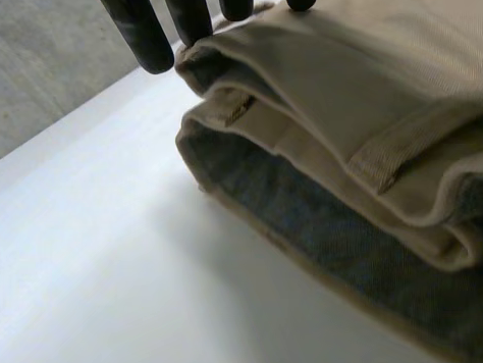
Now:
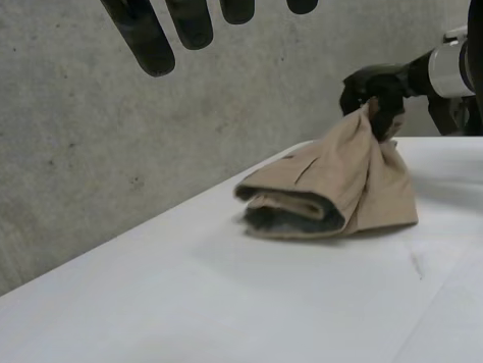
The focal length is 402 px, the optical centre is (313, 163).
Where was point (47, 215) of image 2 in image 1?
[63, 38]
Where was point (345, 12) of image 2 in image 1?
out of view
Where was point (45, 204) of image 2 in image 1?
[56, 25]
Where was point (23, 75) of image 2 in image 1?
out of view
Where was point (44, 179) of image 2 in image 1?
out of view
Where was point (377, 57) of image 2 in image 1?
out of view
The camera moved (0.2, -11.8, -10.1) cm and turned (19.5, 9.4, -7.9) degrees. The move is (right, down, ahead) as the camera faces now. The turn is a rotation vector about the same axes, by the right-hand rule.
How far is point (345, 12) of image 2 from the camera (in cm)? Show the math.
Same point in image 1: out of view, so can't triangulate
Estimated depth ≈ 114.6 cm
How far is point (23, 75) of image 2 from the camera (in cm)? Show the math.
Same point in image 1: out of view, so can't triangulate
Estimated depth ≈ 56.7 cm
